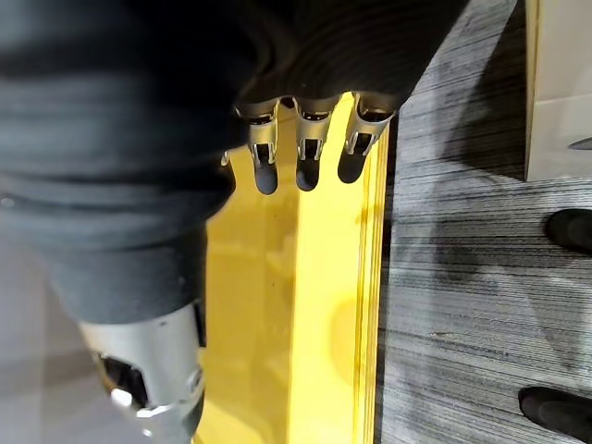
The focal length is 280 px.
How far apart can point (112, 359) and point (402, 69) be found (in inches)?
3.93

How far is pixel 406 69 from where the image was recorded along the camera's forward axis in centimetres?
7.0

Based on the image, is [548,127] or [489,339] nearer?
[548,127]

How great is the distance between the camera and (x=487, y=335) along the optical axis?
496 millimetres

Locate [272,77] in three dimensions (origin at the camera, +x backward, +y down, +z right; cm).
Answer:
(-6.3, -3.5, -0.3)

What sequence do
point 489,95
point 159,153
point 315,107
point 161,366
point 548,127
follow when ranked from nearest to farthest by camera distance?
point 159,153 < point 161,366 < point 315,107 < point 548,127 < point 489,95

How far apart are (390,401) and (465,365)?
182mm

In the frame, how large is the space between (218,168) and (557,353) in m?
0.622

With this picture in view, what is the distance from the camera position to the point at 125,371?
0.068 m

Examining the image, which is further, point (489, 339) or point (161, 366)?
point (489, 339)

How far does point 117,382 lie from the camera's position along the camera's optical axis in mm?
70

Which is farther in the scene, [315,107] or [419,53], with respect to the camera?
[315,107]

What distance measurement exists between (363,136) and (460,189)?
49.4 cm

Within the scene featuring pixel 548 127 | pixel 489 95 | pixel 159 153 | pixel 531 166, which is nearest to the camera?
pixel 159 153

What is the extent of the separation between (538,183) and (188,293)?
1.924 ft

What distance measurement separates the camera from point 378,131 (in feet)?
0.400

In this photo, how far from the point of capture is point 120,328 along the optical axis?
0.062 m

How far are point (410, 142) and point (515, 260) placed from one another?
0.953ft

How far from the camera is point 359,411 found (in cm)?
44.9

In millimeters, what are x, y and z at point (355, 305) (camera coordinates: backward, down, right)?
(-453, 120, 112)

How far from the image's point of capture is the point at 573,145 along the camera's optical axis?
29.4 centimetres

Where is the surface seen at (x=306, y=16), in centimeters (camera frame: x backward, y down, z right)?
(-5.0, -3.9, 0.4)

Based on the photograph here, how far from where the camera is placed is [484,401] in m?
0.498
